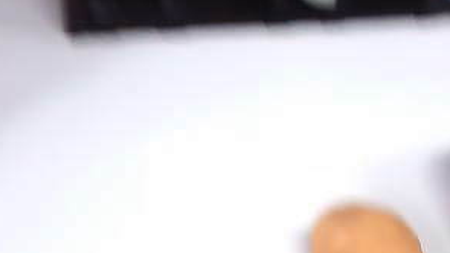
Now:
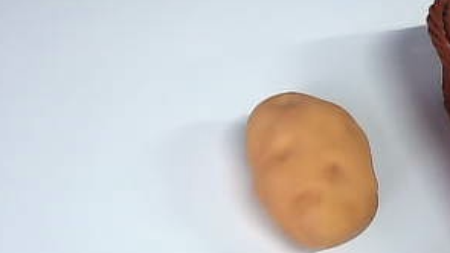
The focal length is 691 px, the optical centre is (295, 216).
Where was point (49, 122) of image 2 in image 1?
[142, 226]
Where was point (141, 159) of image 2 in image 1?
out of view
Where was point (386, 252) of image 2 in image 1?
out of view
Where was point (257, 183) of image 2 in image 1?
out of view
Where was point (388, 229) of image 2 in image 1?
out of view
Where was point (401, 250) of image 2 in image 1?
out of view
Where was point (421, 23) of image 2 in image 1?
out of view
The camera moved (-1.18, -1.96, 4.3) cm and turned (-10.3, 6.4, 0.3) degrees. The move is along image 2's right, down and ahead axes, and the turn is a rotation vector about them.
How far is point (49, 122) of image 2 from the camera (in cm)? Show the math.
In image 1: (142, 226)
Lens distortion: small
Corrected for the turn = (142, 226) rotated by (10.3, -6.4, -0.3) degrees = (55, 100)
Disparity in y = 100 − 122 = -22 px
Pixels from centre = 100 − 216 = -116 px
Depth = (focal length × move down − pixels from centre × move ahead) ÷ disparity = (691 × (-1.96) − (-116) × 4.3) ÷ (-22) = (-1354.36 − (-498.8)) ÷ (-22) = -855.56 ÷ (-22) = 38.9 cm
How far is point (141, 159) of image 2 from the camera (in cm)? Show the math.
In image 1: out of view, so can't triangulate
Depth ≈ 39.6 cm
